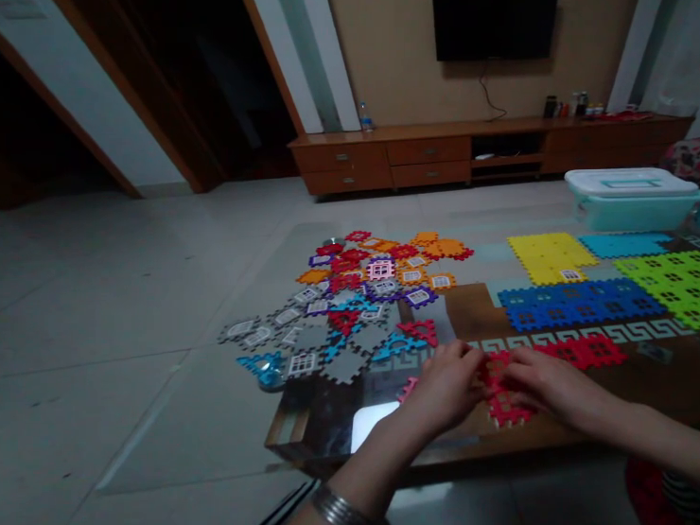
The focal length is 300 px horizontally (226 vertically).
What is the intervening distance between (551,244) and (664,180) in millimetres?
335

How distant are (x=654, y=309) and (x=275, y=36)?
2.219 m

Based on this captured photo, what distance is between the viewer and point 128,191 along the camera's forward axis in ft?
9.356

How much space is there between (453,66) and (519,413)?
2.215m

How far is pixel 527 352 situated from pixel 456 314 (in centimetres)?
56.0

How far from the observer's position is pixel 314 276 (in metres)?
0.651

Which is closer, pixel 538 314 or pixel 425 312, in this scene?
pixel 538 314

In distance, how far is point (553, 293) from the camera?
0.444m

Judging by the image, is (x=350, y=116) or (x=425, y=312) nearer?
(x=425, y=312)

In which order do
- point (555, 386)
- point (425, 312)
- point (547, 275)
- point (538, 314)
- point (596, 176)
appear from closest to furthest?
point (555, 386)
point (538, 314)
point (547, 275)
point (596, 176)
point (425, 312)

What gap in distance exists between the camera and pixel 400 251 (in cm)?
65.4

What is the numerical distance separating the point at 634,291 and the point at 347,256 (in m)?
0.551

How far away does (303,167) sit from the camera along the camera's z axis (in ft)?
5.999

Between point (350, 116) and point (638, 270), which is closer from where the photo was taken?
point (638, 270)

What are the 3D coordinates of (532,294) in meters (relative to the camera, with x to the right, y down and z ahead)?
(0.299, 0.079, 0.456)

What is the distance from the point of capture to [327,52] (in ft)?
5.110

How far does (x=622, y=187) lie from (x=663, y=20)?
219.9cm

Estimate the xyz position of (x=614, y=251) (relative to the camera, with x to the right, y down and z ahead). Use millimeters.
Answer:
(526, -19, 488)

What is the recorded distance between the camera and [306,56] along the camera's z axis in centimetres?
158.2

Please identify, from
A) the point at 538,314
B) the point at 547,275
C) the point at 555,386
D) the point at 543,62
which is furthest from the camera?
the point at 543,62

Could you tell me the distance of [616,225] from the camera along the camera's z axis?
0.517 m

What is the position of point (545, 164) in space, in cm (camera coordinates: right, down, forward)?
(124.1, -83.8, 160.9)

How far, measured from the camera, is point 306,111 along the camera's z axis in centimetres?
185.6
